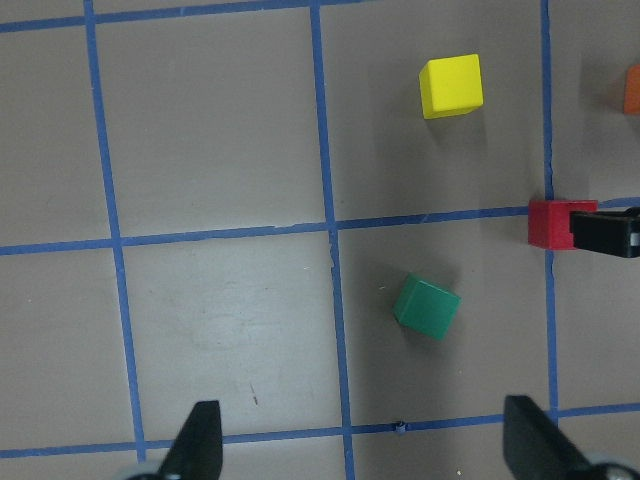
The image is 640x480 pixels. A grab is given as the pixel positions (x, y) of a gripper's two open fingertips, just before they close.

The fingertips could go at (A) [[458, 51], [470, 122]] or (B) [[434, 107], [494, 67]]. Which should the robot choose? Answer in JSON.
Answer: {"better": "A", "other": "finger_hits_object"}

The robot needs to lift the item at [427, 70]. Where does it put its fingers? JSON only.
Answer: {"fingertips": [[426, 54], [469, 124]]}

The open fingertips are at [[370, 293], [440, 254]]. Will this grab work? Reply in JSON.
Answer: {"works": false, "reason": "slips"}

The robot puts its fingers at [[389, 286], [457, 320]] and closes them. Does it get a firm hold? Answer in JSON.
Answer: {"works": true}

